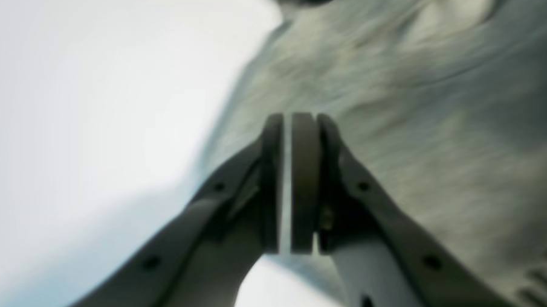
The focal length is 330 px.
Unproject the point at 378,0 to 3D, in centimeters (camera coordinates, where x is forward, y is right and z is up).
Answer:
(20.8, 6.8, 9.9)

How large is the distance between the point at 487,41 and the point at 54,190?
0.277 metres

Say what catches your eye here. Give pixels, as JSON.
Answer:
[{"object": "T-shirt", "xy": [448, 116]}]

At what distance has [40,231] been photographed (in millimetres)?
171

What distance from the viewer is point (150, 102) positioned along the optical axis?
0.613 ft

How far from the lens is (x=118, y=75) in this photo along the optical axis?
7.40 inches

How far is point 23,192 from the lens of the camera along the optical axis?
17.4 centimetres

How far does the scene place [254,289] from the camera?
0.569 feet

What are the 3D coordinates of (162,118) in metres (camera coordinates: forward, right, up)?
(0.186, -0.060, 0.019)

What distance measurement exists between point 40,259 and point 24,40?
0.384 feet

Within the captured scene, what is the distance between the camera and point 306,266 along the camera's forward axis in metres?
0.179

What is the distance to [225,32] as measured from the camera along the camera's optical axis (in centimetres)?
19.8

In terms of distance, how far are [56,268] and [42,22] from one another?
0.133 metres

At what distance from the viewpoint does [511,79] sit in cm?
20.8

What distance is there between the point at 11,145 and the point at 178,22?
0.109 m
